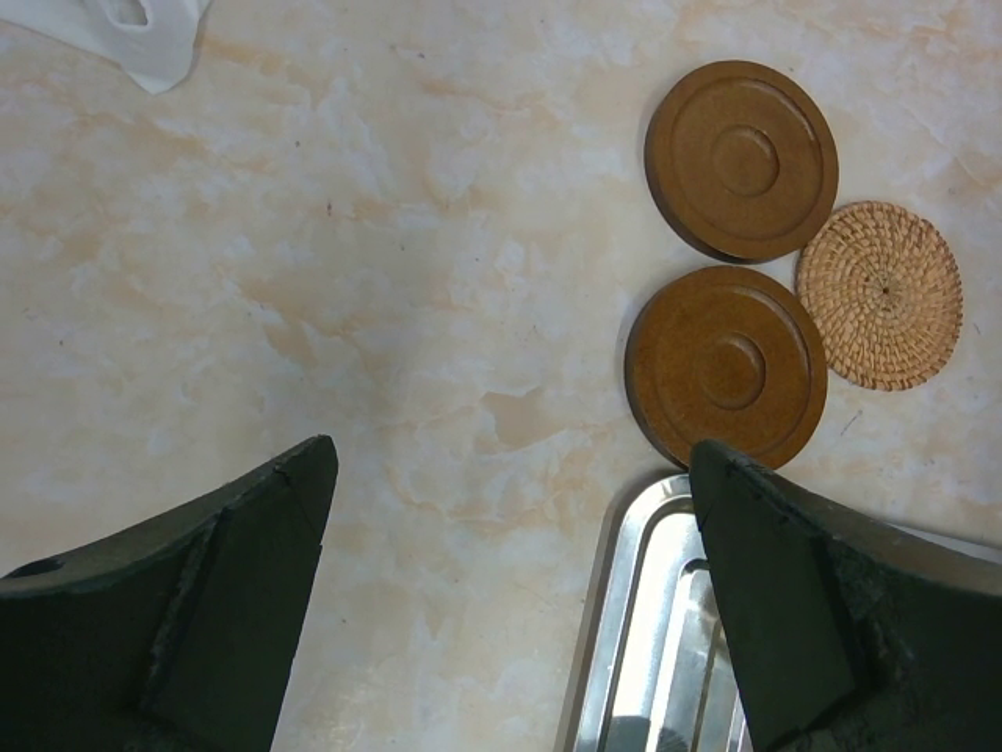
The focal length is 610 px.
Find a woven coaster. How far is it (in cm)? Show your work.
Location: (879, 278)
Edge pixels: (845, 207), (922, 381)
Apparent size = √((922 - 845)² + (381 - 207)²) = 190 px
Actual size ≈ 10.7 cm
Depth = focal length · actual size / apparent size = 610 · 10.7 / 190 = 34.4 cm
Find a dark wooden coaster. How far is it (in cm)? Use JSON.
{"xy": [725, 351], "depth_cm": 31.4}
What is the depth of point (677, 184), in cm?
31.5
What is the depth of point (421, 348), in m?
0.291
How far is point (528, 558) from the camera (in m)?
0.293
